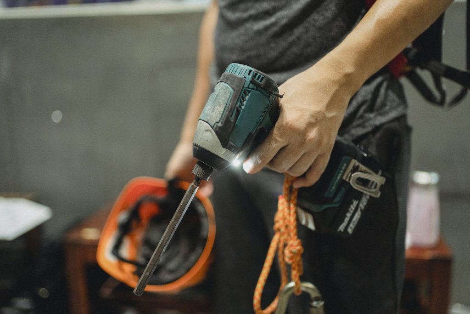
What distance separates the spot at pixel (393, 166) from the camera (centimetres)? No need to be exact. 51 centimeters.
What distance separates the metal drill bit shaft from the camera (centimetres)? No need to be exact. 44 centimeters.
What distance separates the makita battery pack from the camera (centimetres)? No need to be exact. 49 centimeters.
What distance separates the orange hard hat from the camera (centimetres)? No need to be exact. 90 centimeters.
